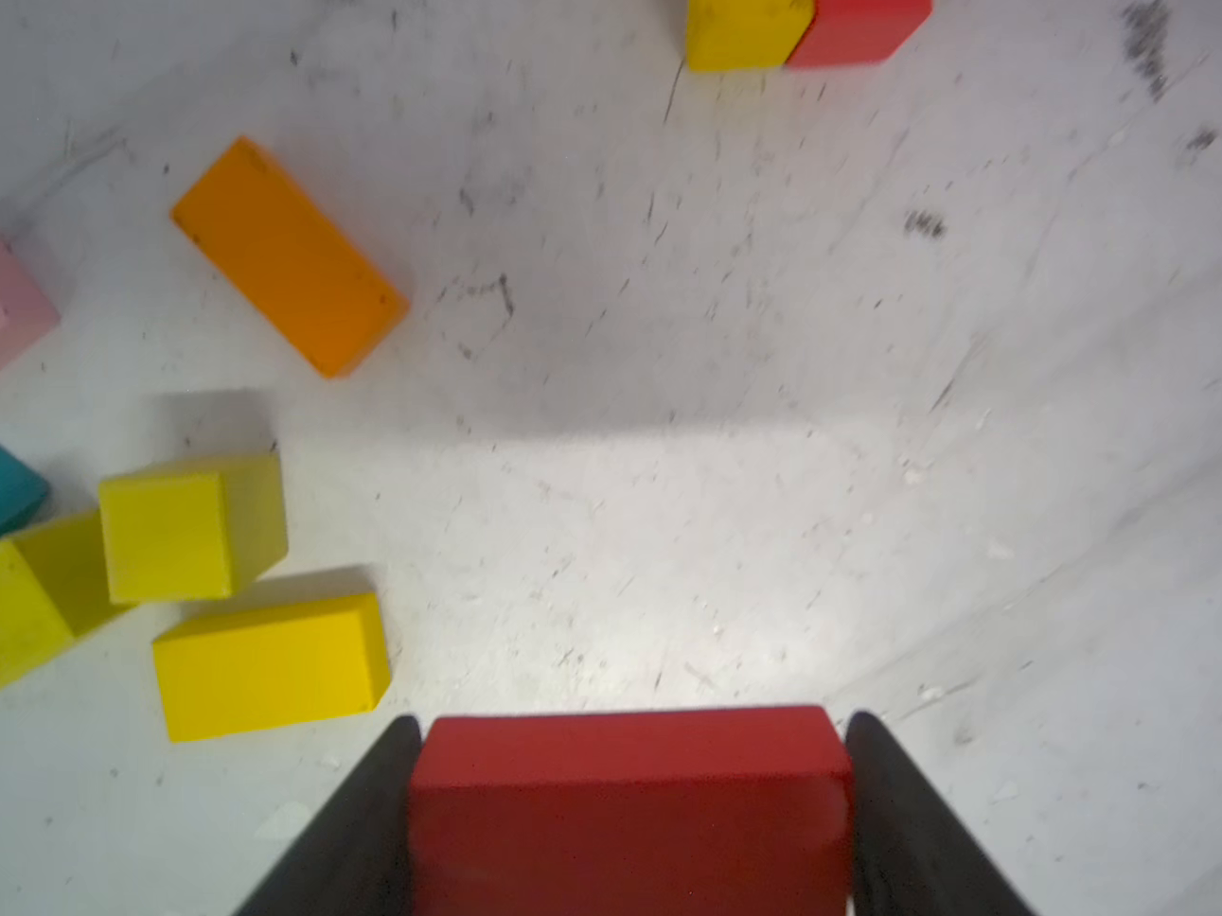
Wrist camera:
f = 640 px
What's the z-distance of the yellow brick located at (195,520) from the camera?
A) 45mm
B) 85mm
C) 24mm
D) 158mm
D
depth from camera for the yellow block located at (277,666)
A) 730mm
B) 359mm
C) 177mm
C
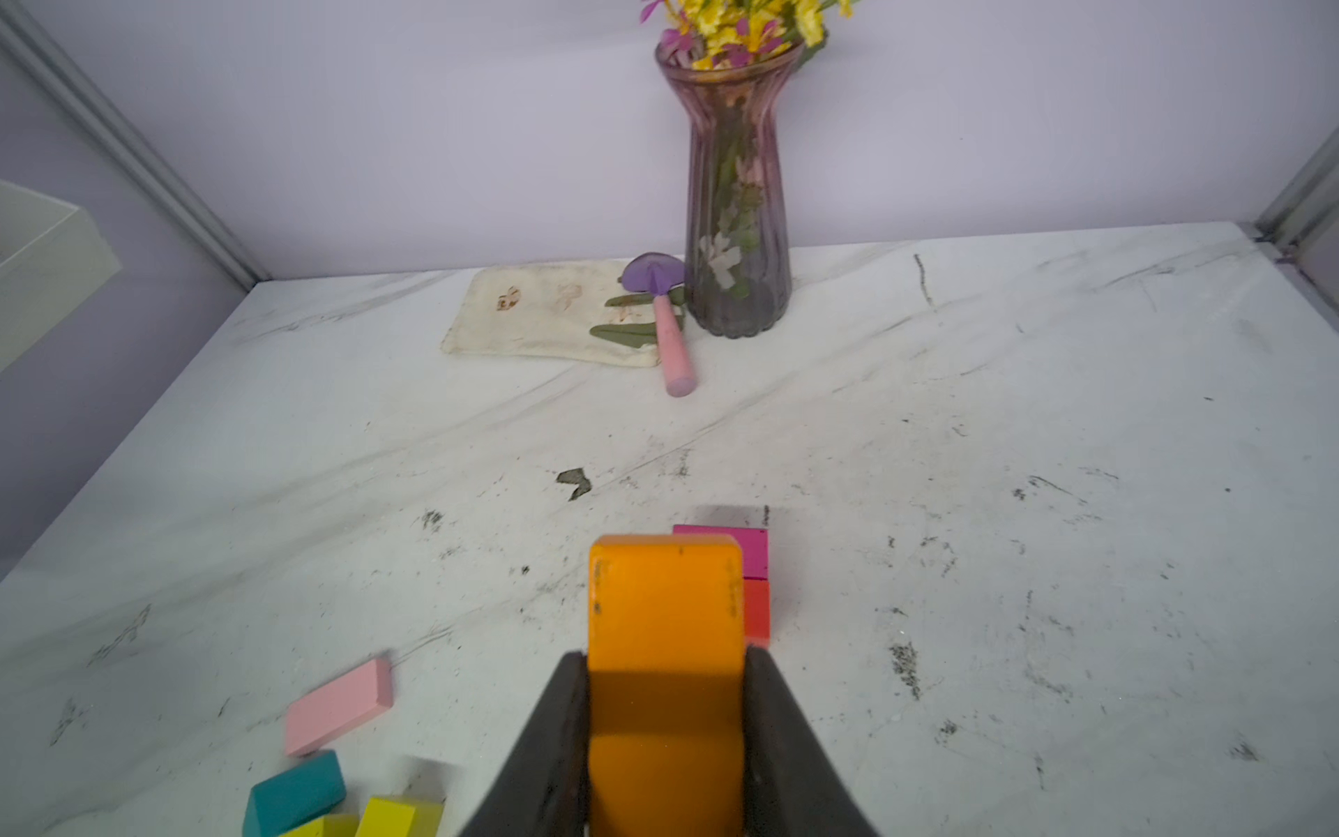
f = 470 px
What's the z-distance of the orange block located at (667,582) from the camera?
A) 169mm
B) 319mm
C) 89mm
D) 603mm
C
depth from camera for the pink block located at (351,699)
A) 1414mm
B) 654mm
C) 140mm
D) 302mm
D
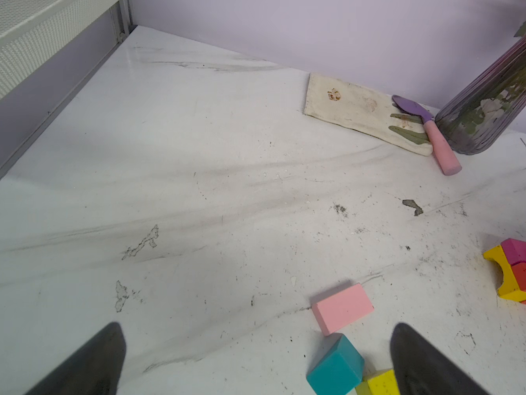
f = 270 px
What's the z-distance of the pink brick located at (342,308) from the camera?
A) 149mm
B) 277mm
B
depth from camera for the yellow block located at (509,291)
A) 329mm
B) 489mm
A
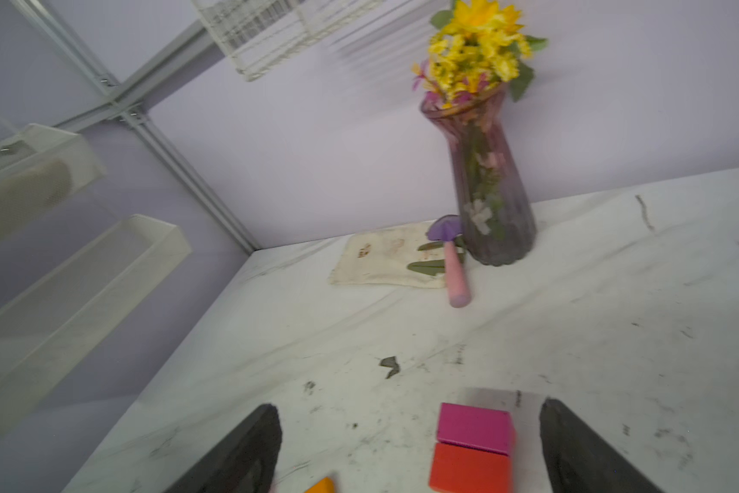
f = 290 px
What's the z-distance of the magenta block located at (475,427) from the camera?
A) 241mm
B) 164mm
A
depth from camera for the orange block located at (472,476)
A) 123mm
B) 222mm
B
